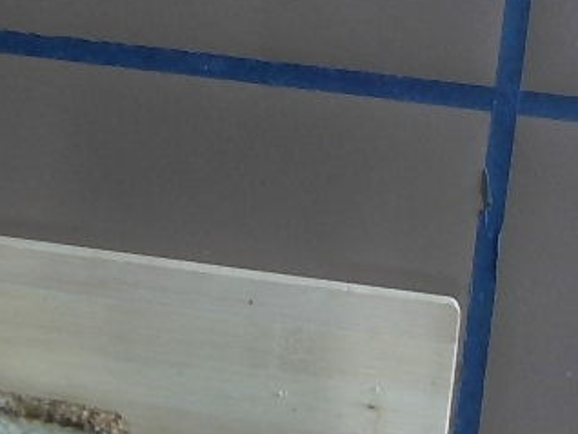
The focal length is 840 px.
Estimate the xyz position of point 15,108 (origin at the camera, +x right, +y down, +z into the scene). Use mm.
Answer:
(-114, -46, 362)

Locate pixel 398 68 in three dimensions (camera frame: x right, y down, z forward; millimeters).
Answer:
(45, -61, 341)

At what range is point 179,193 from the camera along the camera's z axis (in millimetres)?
355

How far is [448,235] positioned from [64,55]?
17.7cm

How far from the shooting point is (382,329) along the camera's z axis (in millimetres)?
335

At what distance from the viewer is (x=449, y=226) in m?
0.341

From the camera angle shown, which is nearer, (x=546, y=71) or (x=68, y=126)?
(x=546, y=71)

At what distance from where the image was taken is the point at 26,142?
36.2 cm

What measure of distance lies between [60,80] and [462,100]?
168 mm

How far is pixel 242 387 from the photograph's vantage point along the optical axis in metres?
0.343

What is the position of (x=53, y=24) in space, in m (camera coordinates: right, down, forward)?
(-0.099, -0.081, 0.358)

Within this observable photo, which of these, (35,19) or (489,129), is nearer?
(489,129)

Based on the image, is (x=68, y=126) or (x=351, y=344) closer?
(x=351, y=344)

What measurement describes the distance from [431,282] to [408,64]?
0.090 meters

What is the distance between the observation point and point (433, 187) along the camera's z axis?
34.1cm

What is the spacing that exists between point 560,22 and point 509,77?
31 millimetres

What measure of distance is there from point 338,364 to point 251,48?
133 mm

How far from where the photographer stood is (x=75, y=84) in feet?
1.176

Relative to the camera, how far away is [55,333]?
351 millimetres

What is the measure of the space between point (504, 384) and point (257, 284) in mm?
108

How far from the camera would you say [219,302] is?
34.2 cm
